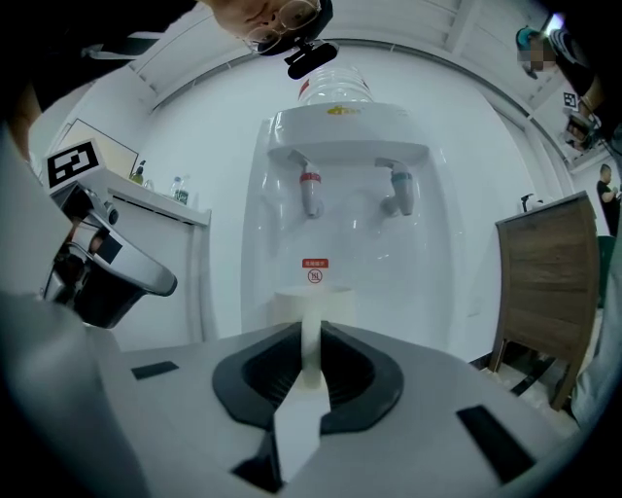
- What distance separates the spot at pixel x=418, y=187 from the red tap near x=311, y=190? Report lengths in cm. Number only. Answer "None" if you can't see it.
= 15.6
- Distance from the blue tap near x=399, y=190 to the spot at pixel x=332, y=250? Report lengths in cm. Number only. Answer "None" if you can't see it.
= 10.8
